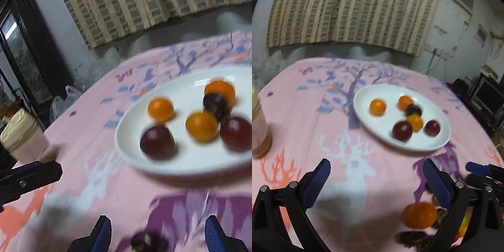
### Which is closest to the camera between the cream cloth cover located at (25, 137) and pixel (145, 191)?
Pixel (145, 191)

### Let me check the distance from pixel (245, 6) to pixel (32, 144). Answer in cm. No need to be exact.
Roughly 103cm

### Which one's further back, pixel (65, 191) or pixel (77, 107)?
Pixel (77, 107)

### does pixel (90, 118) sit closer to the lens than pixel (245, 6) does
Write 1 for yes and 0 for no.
1

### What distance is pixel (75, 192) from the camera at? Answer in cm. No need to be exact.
Roughly 29cm

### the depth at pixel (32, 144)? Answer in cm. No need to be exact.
Roughly 38cm

